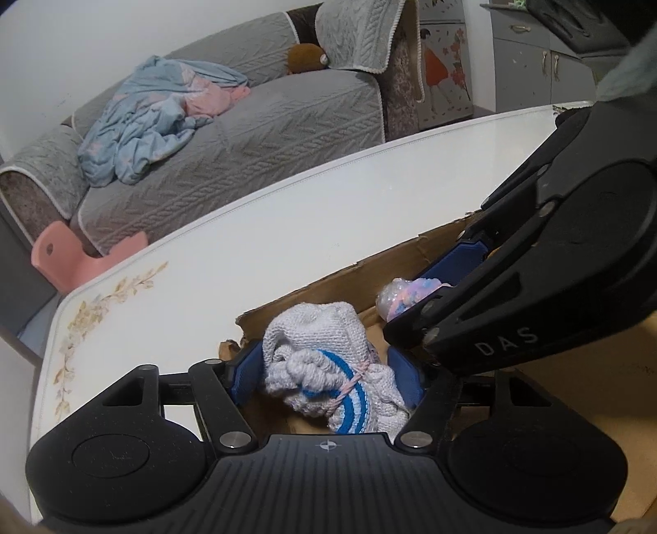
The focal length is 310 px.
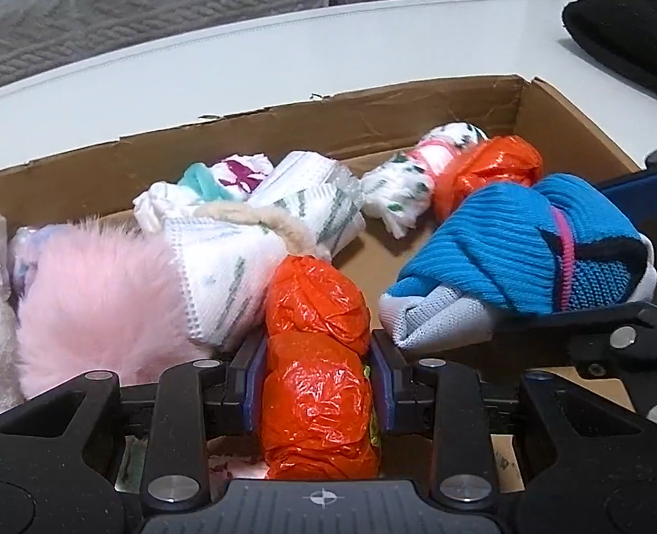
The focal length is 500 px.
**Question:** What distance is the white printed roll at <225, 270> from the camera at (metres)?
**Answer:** 0.145 metres

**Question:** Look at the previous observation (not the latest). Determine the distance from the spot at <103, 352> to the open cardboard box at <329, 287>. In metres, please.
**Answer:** 0.237 metres

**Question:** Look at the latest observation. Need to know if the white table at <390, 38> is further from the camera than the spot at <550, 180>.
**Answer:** yes

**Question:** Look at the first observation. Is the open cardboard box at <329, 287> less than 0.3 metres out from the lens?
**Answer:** yes

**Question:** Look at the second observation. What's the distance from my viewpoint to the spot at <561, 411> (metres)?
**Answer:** 0.079 metres

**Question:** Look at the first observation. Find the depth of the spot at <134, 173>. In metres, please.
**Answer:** 0.806 metres

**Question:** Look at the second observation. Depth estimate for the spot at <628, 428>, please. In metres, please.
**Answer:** 0.071 metres

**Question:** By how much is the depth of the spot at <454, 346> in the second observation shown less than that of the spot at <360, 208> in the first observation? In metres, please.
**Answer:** 0.139 metres

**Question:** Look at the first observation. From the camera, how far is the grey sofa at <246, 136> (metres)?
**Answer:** 0.886 metres

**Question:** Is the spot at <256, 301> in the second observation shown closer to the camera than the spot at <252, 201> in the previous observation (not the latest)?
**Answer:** yes

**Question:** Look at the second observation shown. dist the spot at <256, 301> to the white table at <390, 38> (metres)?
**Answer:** 0.277 metres

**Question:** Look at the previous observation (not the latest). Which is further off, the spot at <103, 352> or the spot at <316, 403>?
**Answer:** the spot at <103, 352>

